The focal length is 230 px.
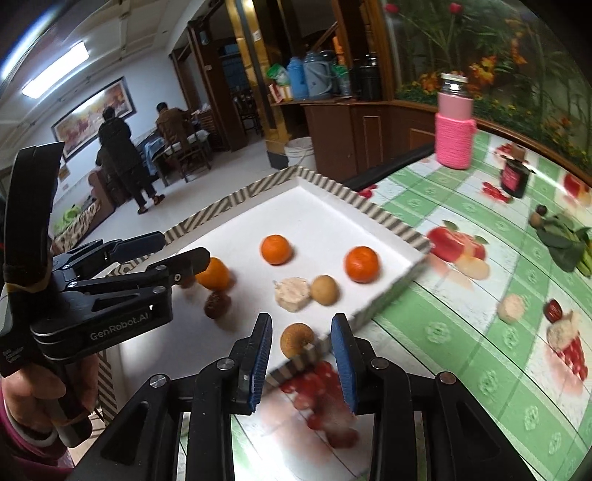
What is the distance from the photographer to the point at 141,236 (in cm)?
17.1

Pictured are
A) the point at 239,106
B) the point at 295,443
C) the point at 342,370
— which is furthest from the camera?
the point at 239,106

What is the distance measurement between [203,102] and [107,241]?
3086mm

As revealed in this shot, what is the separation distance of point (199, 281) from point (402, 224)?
20.2cm

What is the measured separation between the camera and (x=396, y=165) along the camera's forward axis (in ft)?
1.146

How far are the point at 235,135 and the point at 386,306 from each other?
3.811m

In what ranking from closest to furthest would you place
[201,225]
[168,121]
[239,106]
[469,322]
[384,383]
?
[384,383]
[469,322]
[201,225]
[168,121]
[239,106]

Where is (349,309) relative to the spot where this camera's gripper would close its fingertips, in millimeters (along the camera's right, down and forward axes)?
(42, 3, 59)

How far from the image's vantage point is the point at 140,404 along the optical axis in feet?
0.166

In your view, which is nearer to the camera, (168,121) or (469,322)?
(469,322)

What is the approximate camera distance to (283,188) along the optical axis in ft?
1.055

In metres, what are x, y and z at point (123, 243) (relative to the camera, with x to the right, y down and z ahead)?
(-0.150, -0.017, 0.154)

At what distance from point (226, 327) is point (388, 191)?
0.933ft

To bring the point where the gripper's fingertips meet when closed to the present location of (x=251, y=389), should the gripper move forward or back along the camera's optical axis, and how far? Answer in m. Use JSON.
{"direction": "back", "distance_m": 0.060}

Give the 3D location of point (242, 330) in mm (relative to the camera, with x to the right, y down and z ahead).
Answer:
(-49, 59, 192)

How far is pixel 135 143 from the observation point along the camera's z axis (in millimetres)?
3150

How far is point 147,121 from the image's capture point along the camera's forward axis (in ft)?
10.290

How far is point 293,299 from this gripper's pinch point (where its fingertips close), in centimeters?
6.0

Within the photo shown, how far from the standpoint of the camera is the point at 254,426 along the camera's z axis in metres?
0.140

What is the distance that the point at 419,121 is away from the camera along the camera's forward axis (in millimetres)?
954

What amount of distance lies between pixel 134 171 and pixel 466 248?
303.4 cm

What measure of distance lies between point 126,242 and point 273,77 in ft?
6.155

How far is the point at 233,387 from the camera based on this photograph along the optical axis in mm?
70

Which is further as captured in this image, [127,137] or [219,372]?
[127,137]

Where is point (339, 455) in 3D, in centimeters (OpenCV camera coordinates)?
(2.9, 13.3, 11.5)

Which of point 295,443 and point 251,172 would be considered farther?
point 251,172

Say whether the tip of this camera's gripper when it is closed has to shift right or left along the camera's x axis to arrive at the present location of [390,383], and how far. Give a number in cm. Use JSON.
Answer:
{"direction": "right", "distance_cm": 3.0}
